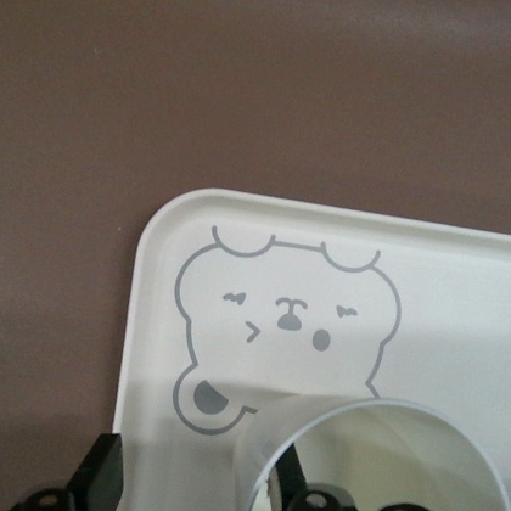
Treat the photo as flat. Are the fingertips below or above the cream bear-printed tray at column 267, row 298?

In the photo, the fingertips are below the cream bear-printed tray at column 267, row 298.

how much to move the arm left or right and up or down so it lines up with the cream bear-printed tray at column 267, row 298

Just 2.9 centimeters right and 5.7 centimeters up.

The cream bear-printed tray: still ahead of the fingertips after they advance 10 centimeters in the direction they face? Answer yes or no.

no

